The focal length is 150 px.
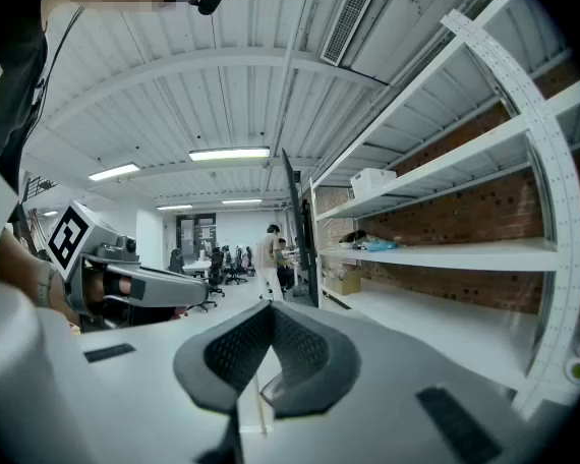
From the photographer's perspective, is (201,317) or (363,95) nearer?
(363,95)

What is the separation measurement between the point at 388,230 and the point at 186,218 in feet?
18.255

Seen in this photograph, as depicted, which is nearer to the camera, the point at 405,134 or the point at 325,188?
the point at 405,134

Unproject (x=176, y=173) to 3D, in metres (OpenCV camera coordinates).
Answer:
(-2.194, -1.145, 2.435)

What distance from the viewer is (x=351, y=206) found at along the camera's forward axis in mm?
1199

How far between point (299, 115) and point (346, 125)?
711 millimetres

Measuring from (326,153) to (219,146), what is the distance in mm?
1946

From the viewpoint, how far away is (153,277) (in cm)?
10.8

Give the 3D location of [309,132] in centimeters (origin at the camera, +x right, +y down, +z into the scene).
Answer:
(33.7, -156.2, 218.2)

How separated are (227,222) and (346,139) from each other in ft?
13.797

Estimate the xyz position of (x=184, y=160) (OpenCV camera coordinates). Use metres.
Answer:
(-1.967, -1.361, 2.360)

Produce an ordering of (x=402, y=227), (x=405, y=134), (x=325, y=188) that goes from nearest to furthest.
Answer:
(x=405, y=134), (x=402, y=227), (x=325, y=188)

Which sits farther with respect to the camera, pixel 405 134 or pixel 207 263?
pixel 207 263

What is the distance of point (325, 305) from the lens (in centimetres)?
240.9

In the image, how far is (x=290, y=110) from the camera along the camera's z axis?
1688 millimetres

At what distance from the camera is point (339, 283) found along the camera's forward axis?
1391 mm

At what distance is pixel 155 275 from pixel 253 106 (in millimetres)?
2176

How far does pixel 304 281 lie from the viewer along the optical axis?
4.095 metres

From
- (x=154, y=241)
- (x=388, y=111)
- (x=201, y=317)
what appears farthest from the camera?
(x=154, y=241)

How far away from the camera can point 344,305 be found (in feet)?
7.478

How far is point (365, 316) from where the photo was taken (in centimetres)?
164.1

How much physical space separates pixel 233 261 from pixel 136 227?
115.63 inches

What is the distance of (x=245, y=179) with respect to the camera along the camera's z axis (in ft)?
12.003
